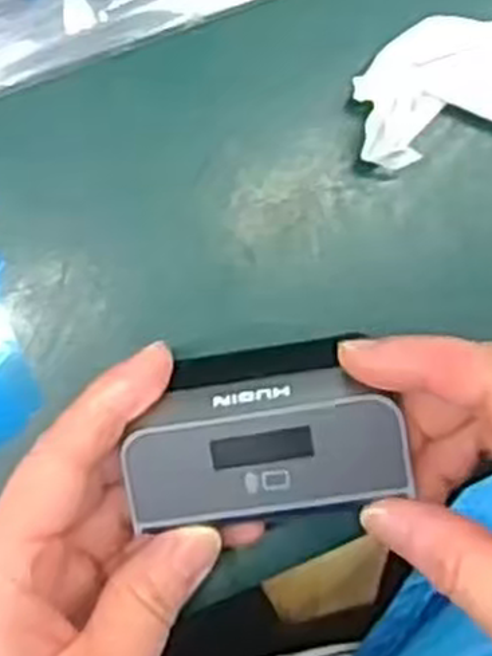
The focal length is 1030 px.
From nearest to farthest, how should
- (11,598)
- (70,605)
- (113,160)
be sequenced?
1. (11,598)
2. (70,605)
3. (113,160)

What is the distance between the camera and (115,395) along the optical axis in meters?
0.27

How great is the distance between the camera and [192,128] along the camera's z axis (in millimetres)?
312

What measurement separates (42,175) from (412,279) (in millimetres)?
117

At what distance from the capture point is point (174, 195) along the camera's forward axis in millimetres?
312

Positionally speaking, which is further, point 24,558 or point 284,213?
point 284,213

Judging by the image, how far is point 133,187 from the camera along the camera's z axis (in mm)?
311

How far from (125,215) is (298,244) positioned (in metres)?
0.05

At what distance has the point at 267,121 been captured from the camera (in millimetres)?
314

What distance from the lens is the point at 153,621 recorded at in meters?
0.26

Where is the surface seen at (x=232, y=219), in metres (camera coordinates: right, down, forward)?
(-0.004, -0.033, 0.314)

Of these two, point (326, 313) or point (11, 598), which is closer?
point (11, 598)

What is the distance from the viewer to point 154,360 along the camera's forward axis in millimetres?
274

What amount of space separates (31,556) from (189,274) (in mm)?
100

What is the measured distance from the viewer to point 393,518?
0.876 ft

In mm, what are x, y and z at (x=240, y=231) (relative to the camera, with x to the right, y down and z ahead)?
(-2, -30, 314)

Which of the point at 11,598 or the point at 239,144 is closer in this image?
the point at 11,598

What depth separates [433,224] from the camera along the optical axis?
1.039 feet

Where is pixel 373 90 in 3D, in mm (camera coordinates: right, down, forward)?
(38, -70, 303)

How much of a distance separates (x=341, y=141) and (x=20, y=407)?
0.13 meters

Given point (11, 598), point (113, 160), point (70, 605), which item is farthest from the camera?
point (113, 160)

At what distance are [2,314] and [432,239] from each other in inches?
5.26
